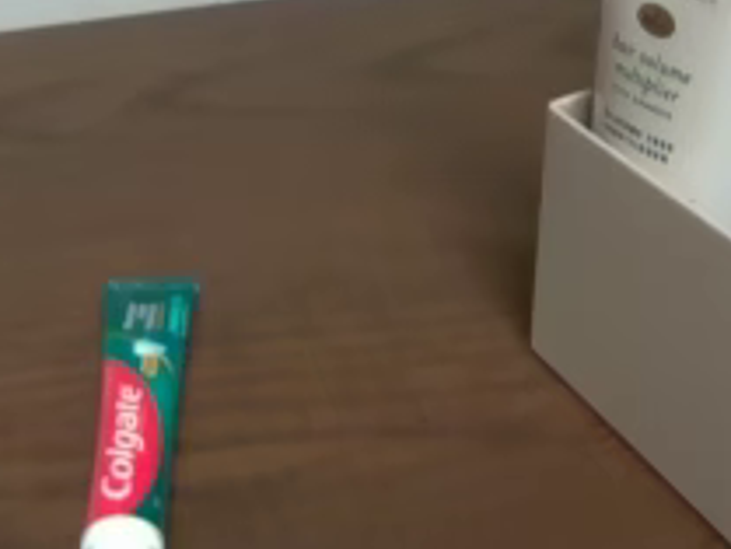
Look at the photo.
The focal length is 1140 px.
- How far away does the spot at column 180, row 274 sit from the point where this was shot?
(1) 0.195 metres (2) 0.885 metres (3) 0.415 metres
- (3) 0.415 metres
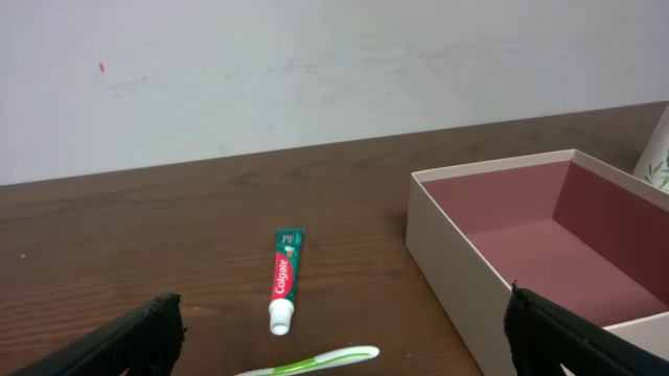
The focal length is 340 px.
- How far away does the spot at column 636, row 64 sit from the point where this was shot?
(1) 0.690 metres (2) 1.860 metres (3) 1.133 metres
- (1) 0.690 metres
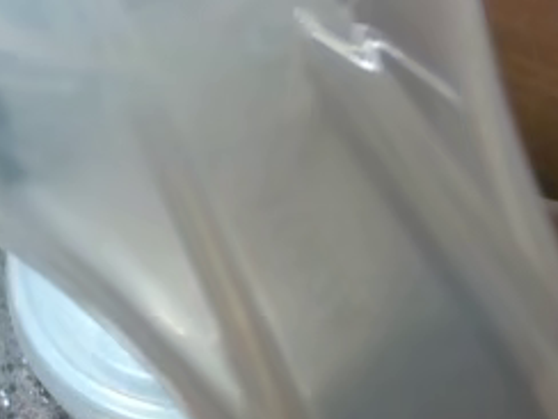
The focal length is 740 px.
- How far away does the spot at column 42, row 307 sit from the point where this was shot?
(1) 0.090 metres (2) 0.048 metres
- (1) 0.090 metres
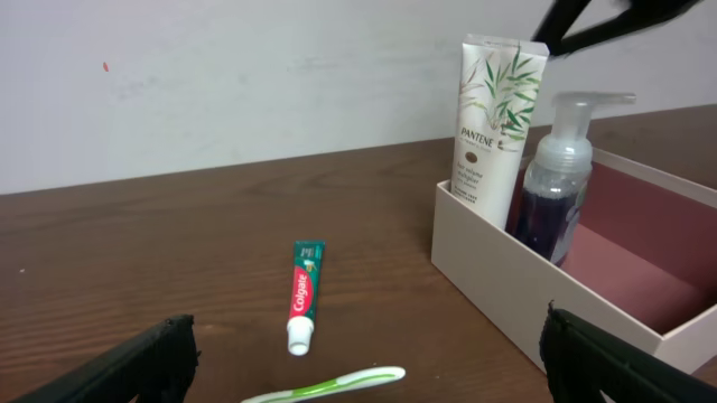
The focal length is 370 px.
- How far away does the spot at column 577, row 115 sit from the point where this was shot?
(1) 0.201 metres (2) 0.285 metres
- (2) 0.285 metres
